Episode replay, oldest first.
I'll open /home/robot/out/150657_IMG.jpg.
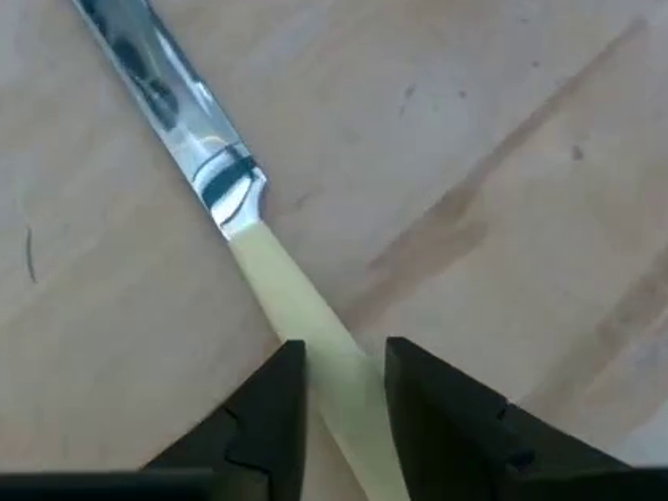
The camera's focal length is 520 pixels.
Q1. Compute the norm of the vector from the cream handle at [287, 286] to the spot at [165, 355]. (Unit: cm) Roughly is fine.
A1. ~3 cm

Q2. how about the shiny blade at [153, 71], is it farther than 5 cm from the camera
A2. Yes

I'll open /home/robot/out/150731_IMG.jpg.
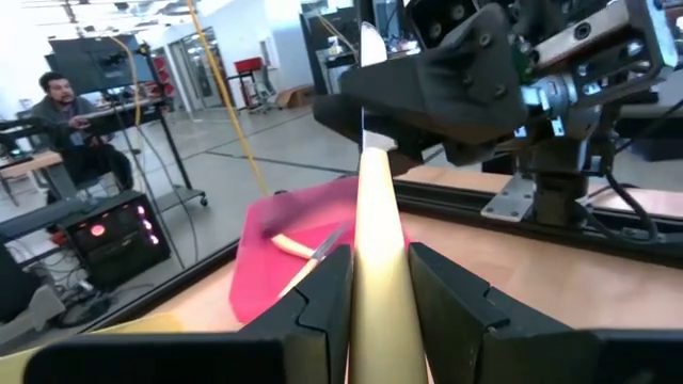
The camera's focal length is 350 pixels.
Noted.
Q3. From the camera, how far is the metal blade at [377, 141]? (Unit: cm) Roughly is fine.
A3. 18 cm or so.

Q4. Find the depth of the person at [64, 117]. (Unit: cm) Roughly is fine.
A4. About 281 cm from the camera.

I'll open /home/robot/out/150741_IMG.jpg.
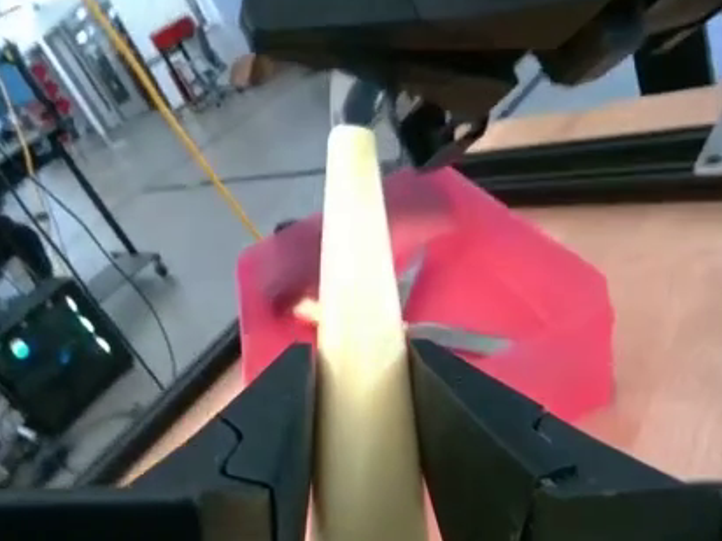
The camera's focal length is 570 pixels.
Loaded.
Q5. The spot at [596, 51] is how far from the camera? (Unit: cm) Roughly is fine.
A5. The camera is 18 cm from the spot at [596, 51].

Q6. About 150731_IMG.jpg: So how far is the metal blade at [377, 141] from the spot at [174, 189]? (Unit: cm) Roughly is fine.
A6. 359 cm or so.

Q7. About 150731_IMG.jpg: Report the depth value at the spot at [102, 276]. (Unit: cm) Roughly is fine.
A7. 220 cm or so.

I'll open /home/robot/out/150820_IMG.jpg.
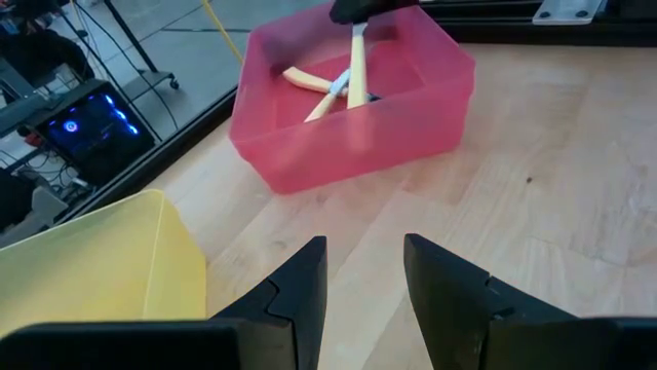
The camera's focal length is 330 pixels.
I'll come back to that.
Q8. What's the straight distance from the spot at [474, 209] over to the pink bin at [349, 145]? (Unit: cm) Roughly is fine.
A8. Around 10 cm, point to point.

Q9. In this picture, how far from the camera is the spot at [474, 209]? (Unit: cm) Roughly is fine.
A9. 23 cm.

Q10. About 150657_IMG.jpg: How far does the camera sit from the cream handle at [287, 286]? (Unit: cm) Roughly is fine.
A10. Roughly 11 cm from the viewpoint.

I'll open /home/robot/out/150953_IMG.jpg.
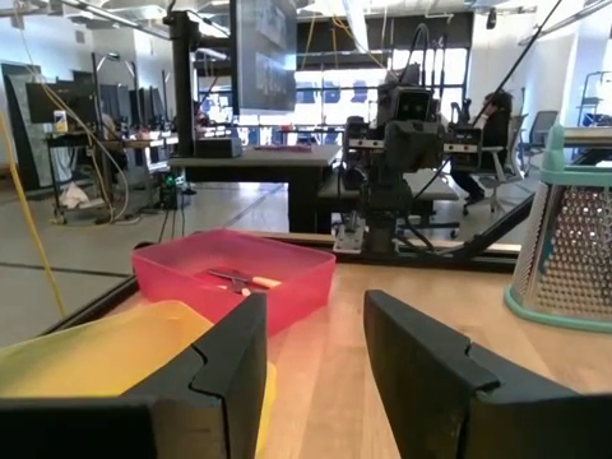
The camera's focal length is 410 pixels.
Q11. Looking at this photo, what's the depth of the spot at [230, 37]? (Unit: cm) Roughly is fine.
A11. Close to 99 cm.

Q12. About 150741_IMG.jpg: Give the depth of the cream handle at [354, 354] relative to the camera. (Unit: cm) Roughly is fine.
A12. Roughly 10 cm from the viewpoint.

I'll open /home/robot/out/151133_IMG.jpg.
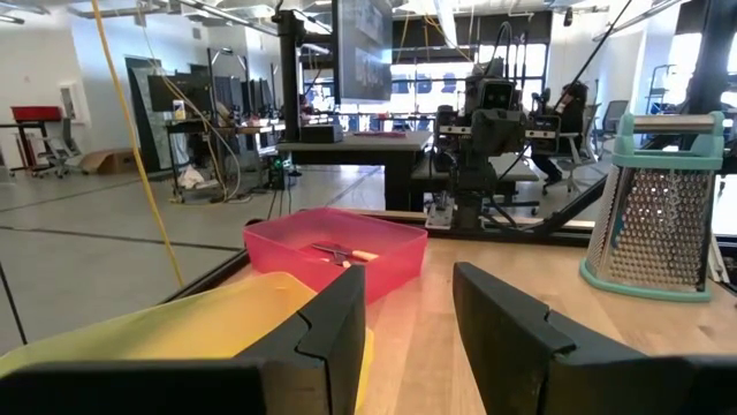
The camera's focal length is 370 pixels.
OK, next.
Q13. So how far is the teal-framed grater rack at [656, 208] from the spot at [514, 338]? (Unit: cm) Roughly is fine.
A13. Looks like 56 cm.

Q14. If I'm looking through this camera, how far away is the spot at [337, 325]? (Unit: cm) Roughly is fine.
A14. Roughly 7 cm.

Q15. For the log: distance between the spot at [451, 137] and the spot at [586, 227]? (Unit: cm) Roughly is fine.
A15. They're about 37 cm apart.

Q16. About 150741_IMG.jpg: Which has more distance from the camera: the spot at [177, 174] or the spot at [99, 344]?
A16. The spot at [177, 174] is the more distant one.

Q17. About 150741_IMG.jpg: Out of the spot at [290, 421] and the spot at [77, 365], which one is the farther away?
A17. The spot at [77, 365], it's more distant.

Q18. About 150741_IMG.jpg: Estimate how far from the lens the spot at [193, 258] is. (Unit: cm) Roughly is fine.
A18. About 325 cm from the camera.

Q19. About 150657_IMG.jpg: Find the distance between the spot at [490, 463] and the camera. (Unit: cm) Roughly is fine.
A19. 6 cm or so.

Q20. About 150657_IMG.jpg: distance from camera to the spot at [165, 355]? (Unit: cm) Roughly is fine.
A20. 11 cm or so.

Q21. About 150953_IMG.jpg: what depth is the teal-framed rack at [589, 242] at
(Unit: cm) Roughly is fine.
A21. Approximately 53 cm.

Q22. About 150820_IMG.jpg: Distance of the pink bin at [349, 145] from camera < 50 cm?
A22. Yes

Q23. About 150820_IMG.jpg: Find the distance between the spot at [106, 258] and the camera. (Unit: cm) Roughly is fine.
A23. Roughly 26 cm.

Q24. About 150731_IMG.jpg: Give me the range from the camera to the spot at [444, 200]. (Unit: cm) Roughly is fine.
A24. Roughly 55 cm from the viewpoint.

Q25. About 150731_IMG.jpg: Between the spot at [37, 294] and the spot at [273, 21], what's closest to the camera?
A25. I'd say the spot at [37, 294].

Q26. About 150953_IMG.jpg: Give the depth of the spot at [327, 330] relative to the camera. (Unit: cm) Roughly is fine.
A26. Its depth is about 52 cm.

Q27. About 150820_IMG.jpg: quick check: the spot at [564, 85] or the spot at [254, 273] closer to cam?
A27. The nearer one is the spot at [254, 273].

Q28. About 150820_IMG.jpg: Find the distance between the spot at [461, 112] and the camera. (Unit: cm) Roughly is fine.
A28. 24 cm.

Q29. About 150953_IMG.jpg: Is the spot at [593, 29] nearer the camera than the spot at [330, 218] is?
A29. No

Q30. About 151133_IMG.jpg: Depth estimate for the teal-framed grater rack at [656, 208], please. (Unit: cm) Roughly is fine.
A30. I'd say 49 cm.

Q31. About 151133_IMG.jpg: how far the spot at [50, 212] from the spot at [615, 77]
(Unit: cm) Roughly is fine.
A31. It's about 705 cm.

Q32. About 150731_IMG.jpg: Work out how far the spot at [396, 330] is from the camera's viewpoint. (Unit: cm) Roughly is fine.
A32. It's roughly 8 cm from the lens.

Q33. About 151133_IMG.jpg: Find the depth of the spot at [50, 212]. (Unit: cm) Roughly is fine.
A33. It's roughly 421 cm from the lens.

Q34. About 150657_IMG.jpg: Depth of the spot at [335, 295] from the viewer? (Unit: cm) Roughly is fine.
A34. That's 11 cm.

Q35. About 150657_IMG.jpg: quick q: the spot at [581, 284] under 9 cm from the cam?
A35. No

